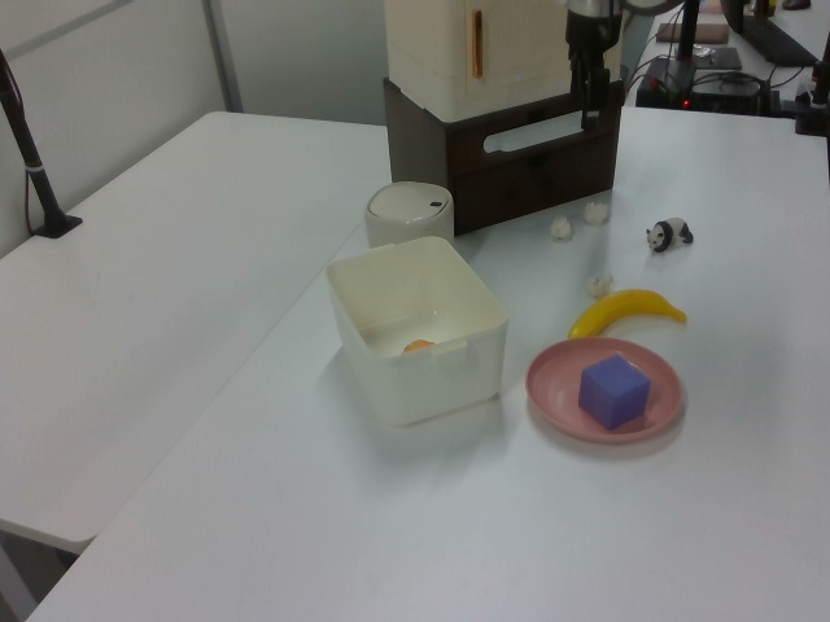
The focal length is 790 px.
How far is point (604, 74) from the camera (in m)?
1.085
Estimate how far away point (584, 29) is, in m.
1.072
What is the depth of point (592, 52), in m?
1.093
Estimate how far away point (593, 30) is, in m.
1.069
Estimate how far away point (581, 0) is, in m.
1.039
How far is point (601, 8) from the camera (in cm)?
103.8
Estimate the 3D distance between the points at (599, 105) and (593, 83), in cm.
3.8
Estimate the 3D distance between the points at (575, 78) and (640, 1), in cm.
30.0
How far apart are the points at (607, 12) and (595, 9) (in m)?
0.016
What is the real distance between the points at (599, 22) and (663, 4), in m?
0.173
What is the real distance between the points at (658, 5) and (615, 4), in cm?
13.4
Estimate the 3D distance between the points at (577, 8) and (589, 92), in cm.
11.4
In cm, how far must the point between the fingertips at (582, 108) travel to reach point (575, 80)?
4.8
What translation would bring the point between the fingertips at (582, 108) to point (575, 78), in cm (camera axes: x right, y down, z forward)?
-1.0, -4.8, 1.0
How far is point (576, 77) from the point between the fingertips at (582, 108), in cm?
5.1
